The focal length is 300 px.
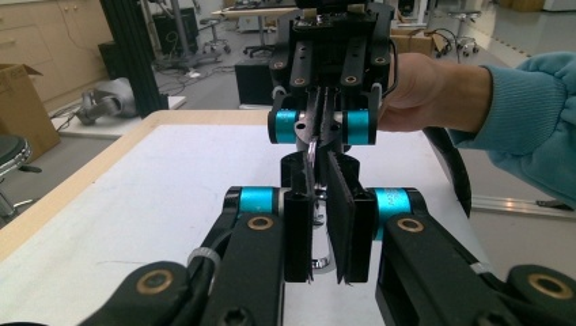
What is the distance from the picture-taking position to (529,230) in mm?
1205

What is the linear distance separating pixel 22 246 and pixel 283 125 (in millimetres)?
379

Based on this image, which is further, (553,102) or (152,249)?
(152,249)

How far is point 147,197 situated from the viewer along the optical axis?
39.9cm

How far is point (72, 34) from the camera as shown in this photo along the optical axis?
8.616 ft

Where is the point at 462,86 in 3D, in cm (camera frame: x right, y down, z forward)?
(13.6, -6.0, 22.8)

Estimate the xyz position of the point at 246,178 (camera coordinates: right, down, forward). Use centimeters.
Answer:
(-6.0, 2.2, 42.3)

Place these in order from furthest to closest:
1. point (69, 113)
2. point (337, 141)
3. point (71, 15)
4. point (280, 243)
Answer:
point (71, 15) → point (69, 113) → point (337, 141) → point (280, 243)

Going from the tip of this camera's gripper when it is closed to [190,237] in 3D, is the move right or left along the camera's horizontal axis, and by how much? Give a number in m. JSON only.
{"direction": "left", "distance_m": 0.120}

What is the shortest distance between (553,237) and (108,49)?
3.486 meters

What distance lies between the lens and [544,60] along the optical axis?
0.239m

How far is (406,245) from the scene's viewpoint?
63 millimetres

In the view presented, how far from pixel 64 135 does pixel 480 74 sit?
99.99 inches

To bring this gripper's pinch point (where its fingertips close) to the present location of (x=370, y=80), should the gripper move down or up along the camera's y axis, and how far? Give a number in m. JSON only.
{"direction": "up", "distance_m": 0.051}

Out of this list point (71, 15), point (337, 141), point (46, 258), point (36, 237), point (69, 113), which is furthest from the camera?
point (71, 15)

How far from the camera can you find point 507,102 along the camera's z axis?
0.754ft

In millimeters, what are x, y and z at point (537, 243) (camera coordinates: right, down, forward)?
(975, 317, 1145)

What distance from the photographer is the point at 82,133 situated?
2.040 metres

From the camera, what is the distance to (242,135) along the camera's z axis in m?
0.536

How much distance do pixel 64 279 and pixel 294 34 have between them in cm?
32.4

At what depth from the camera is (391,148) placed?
472 millimetres

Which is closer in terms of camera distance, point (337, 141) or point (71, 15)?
point (337, 141)

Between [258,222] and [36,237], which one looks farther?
[36,237]

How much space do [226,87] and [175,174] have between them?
2.658m

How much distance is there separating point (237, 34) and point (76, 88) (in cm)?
318.7

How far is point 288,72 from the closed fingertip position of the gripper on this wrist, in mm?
78

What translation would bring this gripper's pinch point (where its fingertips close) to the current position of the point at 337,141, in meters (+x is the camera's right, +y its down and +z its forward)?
(0.012, -0.016, 0.014)
